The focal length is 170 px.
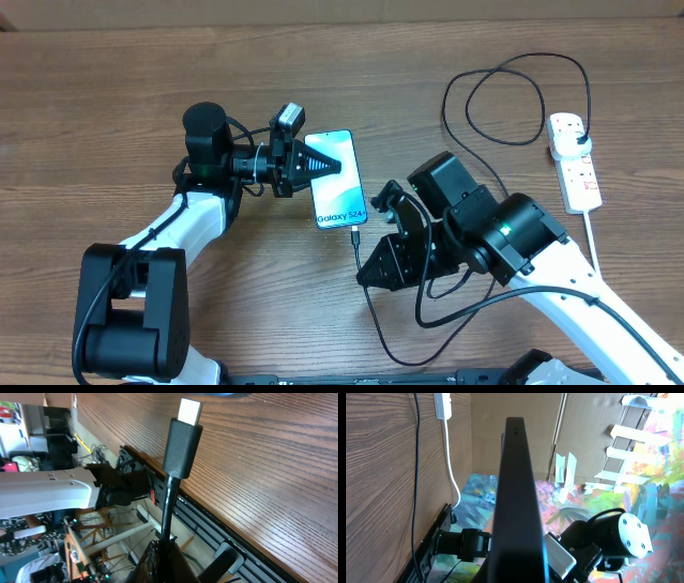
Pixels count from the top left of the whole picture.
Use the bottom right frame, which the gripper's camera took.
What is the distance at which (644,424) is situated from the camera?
0.88 metres

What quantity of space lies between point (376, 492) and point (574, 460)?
901 mm

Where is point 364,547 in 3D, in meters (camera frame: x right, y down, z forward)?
(-0.237, 0.094, 0.267)

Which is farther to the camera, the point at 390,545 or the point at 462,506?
the point at 462,506

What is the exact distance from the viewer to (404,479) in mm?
353

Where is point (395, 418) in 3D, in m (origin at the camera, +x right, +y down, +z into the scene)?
(-0.218, -0.126, 0.307)

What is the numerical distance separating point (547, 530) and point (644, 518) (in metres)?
0.68

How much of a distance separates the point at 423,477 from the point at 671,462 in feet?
4.16

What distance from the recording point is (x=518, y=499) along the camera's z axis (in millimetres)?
66

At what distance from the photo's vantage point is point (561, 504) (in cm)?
111.5

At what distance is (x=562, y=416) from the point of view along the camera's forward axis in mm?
854

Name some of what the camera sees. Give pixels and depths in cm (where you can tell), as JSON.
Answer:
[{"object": "dark slab", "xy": [515, 493], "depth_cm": 6.8}, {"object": "cable", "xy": [416, 472]}, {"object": "strip", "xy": [441, 404], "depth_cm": 45.4}]

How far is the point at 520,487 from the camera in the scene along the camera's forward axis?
0.07 meters

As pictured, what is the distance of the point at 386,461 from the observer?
296 millimetres

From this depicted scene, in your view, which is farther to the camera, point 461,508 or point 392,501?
point 461,508

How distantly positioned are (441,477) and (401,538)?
0.760 feet

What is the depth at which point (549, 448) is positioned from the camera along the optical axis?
0.93 meters

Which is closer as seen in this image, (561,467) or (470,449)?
(470,449)
